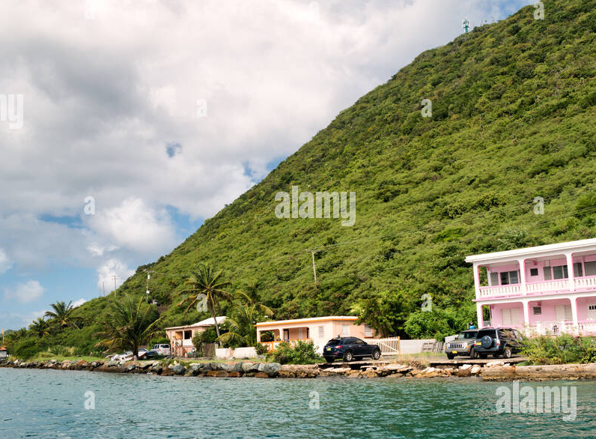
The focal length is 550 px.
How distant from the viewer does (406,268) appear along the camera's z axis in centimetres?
6028

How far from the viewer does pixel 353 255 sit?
241 ft

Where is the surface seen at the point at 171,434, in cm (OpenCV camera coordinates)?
(-409, 696, 1758)

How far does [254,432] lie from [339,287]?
154 feet

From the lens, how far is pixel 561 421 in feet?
52.6

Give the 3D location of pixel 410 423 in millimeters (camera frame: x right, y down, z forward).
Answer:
(3601, 6515, 17082)

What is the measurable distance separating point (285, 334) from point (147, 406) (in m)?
30.7

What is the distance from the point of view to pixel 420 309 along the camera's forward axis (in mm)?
47241

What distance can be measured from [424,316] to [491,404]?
2496 cm

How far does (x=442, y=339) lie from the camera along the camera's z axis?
42.5m

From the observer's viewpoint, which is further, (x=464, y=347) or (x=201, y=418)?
(x=464, y=347)

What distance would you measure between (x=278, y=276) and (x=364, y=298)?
78.3 ft

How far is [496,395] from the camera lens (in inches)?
904

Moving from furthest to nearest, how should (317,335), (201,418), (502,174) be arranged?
(502,174) > (317,335) > (201,418)

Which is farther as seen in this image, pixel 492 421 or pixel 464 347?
pixel 464 347

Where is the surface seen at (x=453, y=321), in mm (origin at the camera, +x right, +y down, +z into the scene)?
(12835, 8460, 44398)

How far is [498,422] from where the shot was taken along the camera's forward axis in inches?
646

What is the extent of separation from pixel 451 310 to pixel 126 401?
27629 millimetres

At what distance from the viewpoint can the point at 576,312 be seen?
36218 millimetres

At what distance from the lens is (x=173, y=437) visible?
17.0m

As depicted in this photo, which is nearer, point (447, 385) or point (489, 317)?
point (447, 385)

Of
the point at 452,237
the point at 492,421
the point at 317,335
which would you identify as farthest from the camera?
the point at 452,237

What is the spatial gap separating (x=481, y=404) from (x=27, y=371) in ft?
235
